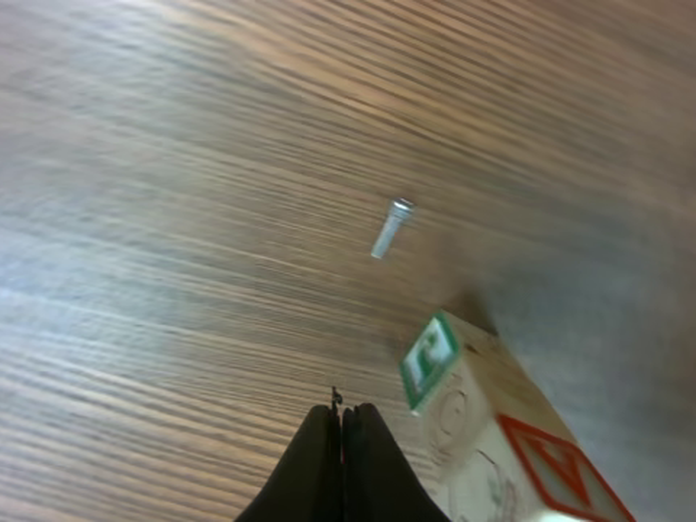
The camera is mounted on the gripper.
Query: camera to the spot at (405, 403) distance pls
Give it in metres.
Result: 0.194
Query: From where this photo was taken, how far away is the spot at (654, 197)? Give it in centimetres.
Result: 16.9
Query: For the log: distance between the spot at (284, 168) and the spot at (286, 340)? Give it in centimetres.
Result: 6.5
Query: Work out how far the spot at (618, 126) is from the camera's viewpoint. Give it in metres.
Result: 0.159
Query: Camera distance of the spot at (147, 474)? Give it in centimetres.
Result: 20.0
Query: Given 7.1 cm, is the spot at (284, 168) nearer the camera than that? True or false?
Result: false
